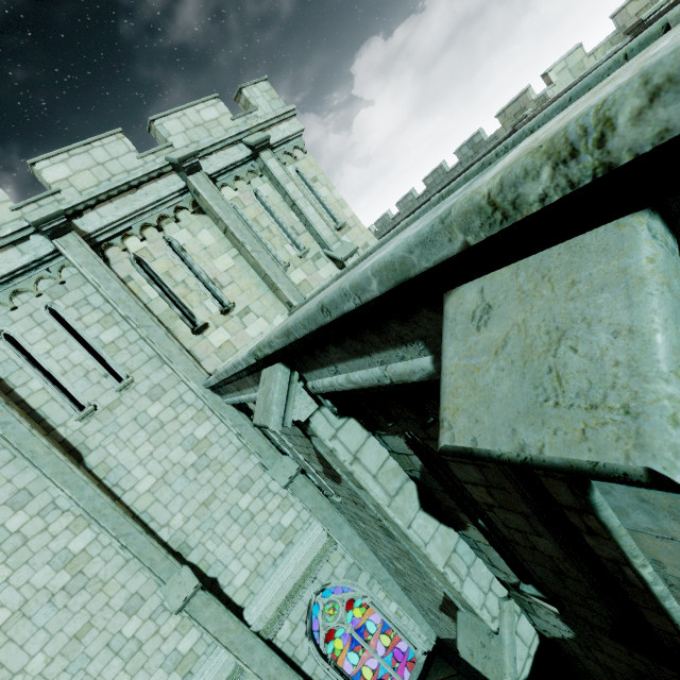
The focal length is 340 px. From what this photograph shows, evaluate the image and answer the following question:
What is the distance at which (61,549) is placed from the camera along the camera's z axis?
7.14 m

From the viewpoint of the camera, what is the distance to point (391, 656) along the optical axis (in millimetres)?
9984

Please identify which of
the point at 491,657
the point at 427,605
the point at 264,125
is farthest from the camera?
the point at 264,125

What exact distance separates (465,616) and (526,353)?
18.3ft

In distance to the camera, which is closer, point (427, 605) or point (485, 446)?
point (485, 446)

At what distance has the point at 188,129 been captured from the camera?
395 inches

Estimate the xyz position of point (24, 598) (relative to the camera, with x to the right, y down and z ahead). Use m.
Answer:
(-6.25, 5.14, 6.75)

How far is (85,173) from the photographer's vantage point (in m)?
8.57

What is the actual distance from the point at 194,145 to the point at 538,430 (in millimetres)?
11884

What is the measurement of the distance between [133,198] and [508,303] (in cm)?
1049

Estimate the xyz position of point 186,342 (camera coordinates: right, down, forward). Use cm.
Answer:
(-413, 7, 914)

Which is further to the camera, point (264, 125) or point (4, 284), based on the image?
point (264, 125)

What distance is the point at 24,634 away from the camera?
6.63 metres

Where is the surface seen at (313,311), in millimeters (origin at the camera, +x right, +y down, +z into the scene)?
(-179, -193, 2336)

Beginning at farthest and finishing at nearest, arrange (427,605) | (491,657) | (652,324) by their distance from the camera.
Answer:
(427,605)
(491,657)
(652,324)

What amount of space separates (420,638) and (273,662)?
4582 millimetres

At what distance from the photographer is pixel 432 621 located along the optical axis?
30.1ft

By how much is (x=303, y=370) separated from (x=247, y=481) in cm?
658

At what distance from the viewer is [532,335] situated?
1.11 meters

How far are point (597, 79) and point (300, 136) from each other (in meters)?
10.8

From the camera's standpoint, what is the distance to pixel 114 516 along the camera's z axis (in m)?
7.30

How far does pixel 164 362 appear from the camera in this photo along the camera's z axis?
8789 millimetres

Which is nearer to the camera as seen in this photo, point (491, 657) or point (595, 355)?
point (595, 355)
